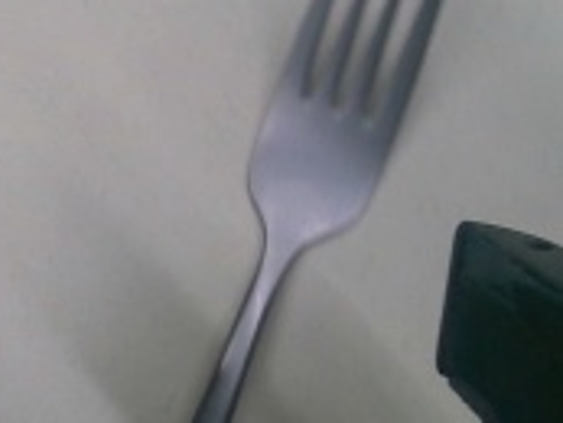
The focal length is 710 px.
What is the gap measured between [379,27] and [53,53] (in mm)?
68

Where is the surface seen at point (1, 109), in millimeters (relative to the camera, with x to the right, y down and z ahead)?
(-60, -22, 145)

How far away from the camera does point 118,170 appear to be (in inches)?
5.64

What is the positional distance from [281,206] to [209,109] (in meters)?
0.03

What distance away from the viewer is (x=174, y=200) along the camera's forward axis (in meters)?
0.14

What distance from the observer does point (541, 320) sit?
0.09 m

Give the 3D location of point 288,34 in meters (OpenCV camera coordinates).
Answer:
(0.001, -0.036, 0.149)

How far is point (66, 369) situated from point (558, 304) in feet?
0.30

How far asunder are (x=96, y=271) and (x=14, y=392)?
29mm

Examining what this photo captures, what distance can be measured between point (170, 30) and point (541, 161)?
0.08 metres

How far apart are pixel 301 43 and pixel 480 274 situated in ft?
0.23

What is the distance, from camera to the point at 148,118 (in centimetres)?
14.5

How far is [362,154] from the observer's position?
144mm

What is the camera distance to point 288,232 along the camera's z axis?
14.1 centimetres

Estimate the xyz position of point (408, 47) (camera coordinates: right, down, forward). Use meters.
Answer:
(0.024, -0.032, 0.149)

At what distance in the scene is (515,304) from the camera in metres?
0.09

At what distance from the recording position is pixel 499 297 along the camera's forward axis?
9.4 cm

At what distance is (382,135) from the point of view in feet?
0.48
